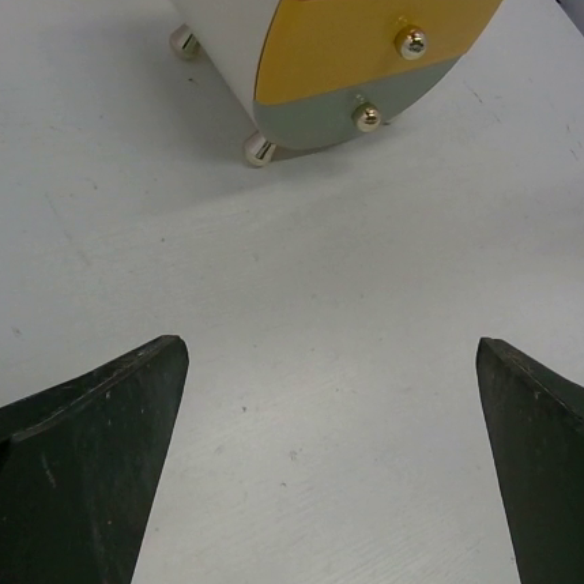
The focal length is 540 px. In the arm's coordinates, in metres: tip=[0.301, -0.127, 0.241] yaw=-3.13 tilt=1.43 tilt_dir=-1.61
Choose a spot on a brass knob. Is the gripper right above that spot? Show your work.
Brass knob: at (410, 42)
Where the gripper would land: (211, 489)
Offset right in the picture: about 0.073 m
Offset up in the picture: about 0.268 m
Picture right, in the arm's axes = (cos(yaw), sin(yaw)) = (cos(-3.13), sin(-3.13)) = (-1.000, -0.012)
Picture up, in the arm's axes = (-sin(yaw), cos(yaw)) = (0.012, -1.000)
Move = offset right * picture right + offset up * picture up = 0.073 * (-1.000, -0.012) + 0.268 * (0.012, -1.000) = (-0.070, -0.269) m
Goal = tip + move = (0.301, -0.127) + (-0.070, -0.269) = (0.231, -0.396) m
Length of the move = sqrt((-0.070)^2 + (-0.269)^2) = 0.278 m
Lined up (within 0.02 m)? 0.278 >= 0.02, so no
